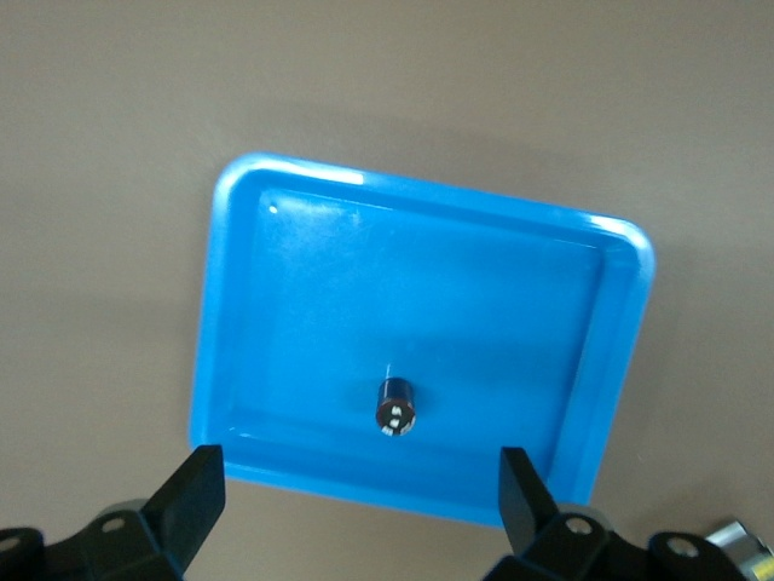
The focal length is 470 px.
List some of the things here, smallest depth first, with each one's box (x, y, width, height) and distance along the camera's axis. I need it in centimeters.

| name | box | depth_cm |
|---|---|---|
| small black cylinder | [376, 378, 40, 58] | 35.7 |
| blue plastic tray | [191, 154, 463, 370] | 39.2 |

